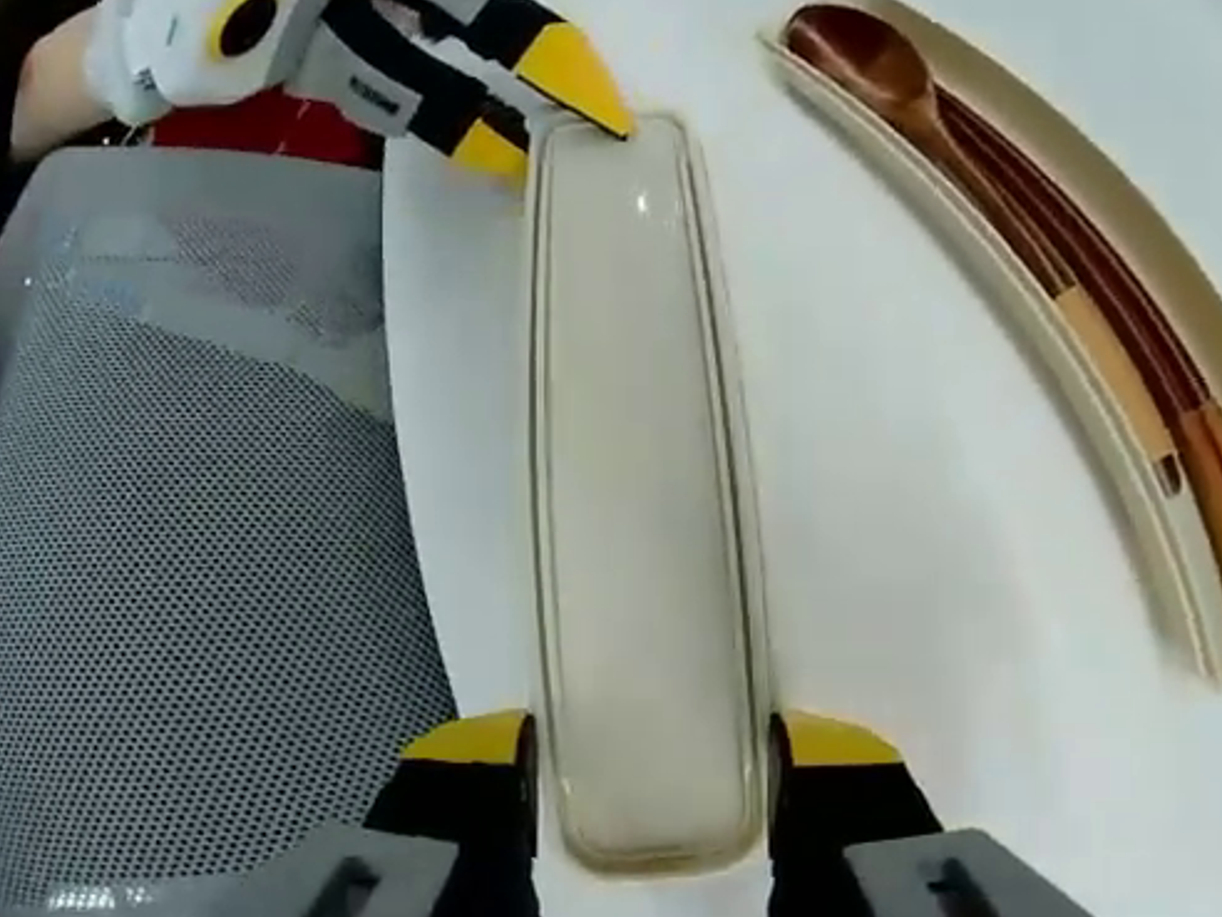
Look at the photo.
The true width of the lid at 639,475 is 2 in.
Taking depth into account, the lid at 639,475 and the cutlery case at 1061,326 are 4 in apart.
